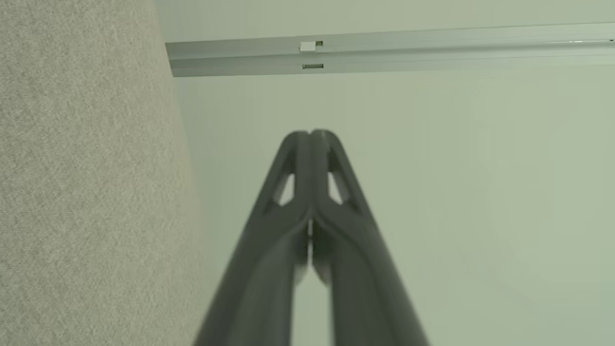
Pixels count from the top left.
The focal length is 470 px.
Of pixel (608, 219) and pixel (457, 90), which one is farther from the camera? pixel (608, 219)
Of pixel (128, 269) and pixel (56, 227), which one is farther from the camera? pixel (128, 269)
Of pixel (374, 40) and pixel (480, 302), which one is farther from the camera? pixel (480, 302)
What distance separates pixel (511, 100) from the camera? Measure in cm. 69.1 cm
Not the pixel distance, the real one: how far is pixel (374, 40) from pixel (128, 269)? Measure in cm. 47.8 cm
